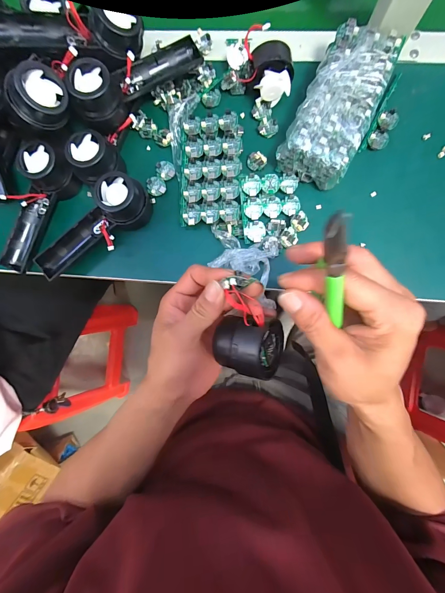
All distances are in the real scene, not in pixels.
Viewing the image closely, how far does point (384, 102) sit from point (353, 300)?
1.006 feet

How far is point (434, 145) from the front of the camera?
1.109 feet

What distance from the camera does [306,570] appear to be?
18.4cm

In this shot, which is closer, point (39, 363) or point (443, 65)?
point (443, 65)

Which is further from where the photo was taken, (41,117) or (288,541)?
(41,117)

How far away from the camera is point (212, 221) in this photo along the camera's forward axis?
1.084 ft

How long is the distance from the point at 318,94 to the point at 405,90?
127 millimetres

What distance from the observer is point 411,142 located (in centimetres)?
33.9

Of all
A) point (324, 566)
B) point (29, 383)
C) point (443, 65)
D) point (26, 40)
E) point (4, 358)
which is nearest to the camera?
point (324, 566)

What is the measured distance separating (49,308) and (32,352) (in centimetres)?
9.3

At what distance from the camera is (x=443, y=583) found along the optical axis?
8.32 inches

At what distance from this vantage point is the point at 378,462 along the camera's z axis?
0.836ft

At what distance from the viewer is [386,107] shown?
13.27 inches

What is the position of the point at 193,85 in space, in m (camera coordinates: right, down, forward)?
(-0.036, -0.268, 0.349)

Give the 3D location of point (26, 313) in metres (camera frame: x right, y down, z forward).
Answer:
(-0.366, 0.033, 0.512)

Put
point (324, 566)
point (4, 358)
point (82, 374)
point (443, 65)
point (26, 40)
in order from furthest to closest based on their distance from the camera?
1. point (82, 374)
2. point (4, 358)
3. point (443, 65)
4. point (26, 40)
5. point (324, 566)

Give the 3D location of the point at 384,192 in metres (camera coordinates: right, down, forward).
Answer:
(0.202, -0.130, 0.342)

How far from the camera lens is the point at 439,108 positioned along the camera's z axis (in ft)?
1.105

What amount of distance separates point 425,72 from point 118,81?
37.5cm

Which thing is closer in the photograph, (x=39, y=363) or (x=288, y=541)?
(x=288, y=541)

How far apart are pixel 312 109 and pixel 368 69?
72 mm

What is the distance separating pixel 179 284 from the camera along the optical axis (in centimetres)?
25.6

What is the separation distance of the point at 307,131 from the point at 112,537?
0.421m
